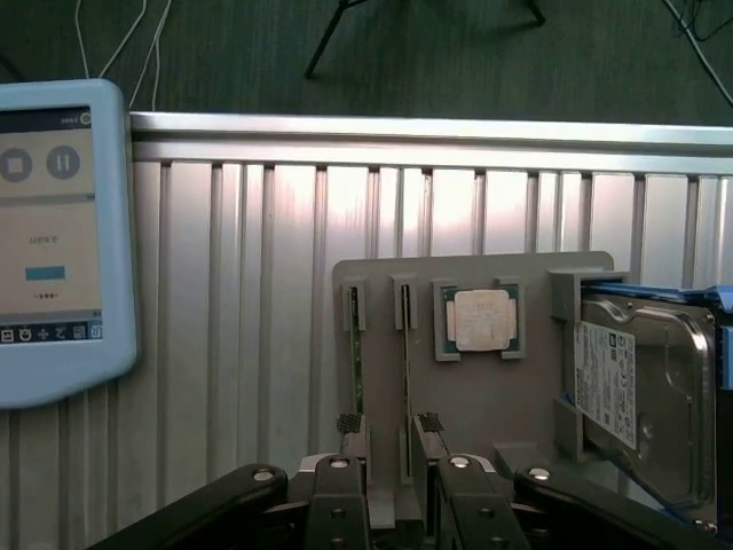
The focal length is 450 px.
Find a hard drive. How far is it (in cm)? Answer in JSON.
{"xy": [645, 352], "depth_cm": 22.6}
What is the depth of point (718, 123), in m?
1.13
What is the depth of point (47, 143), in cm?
31.6
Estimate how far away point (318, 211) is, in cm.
34.4
